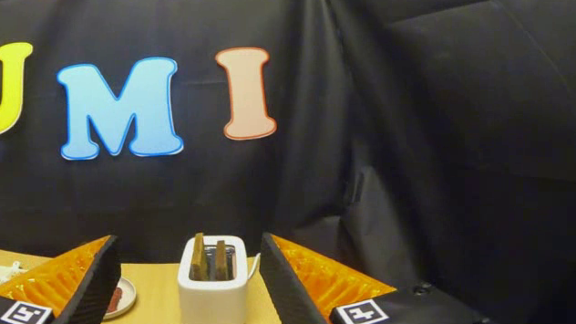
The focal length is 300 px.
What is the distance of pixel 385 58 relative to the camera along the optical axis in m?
0.80

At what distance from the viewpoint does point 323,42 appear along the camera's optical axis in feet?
3.11

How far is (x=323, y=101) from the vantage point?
0.96 metres

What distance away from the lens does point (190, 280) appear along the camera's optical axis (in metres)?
0.45

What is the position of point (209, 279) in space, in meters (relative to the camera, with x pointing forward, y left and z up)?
(0.466, 0.119, -0.238)

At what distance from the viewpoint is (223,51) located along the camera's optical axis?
0.80 m

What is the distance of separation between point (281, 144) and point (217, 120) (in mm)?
228

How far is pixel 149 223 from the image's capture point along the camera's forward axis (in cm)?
78.5

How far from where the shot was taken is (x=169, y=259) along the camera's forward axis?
0.83 metres

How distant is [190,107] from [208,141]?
0.414ft

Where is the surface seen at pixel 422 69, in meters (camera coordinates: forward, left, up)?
(0.693, -0.381, 0.247)

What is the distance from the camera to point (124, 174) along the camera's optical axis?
2.380ft

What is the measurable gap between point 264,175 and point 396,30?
2.105 feet

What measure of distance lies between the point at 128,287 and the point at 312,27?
104.8cm

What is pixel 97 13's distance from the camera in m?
0.60

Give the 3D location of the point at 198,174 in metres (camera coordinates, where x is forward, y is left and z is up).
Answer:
(0.826, 0.259, -0.045)

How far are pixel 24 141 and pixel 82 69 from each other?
0.30m

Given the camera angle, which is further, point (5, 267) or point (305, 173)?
point (305, 173)

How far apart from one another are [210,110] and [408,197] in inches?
25.64

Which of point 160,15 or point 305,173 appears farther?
point 305,173
